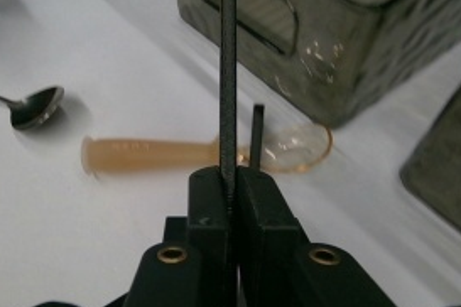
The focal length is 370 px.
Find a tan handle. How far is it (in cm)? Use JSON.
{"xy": [120, 156], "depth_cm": 19.4}
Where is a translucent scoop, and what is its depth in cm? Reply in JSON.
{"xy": [296, 147], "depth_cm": 19.5}
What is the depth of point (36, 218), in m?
0.20
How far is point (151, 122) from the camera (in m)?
0.22
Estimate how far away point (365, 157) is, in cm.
19.0
